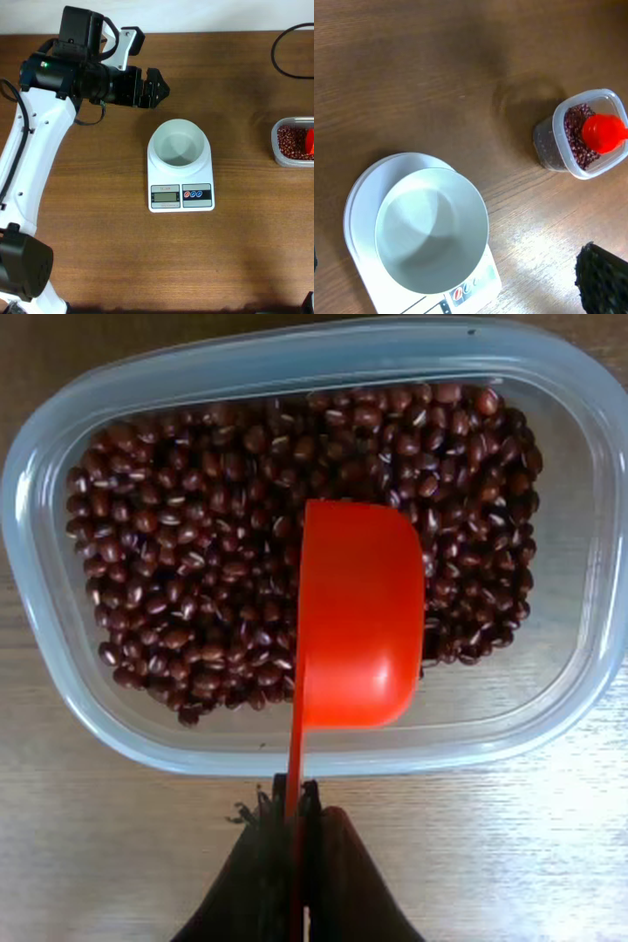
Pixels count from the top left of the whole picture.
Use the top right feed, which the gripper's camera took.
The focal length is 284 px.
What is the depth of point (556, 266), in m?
0.447
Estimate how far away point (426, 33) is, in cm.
40.3
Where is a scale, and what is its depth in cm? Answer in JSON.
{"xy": [365, 188], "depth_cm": 29.4}
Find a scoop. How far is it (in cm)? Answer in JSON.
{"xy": [601, 131], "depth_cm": 41.8}
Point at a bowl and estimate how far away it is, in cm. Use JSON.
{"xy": [432, 230], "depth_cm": 31.9}
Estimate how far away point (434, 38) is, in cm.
40.7
